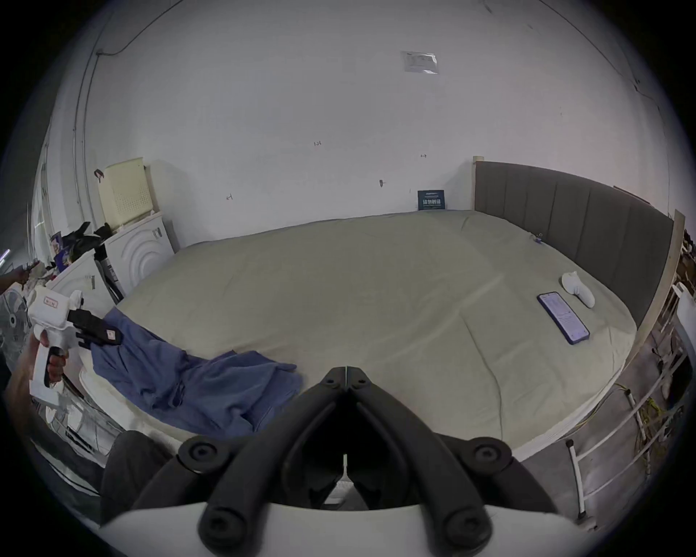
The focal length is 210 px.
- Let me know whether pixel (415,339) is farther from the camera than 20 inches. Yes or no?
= No.
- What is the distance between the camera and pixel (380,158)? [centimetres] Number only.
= 105.3
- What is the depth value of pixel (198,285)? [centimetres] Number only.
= 64.2
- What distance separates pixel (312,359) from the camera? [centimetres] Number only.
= 33.6
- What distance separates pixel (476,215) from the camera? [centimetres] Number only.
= 91.5
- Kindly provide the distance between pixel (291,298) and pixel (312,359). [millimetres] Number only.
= 202
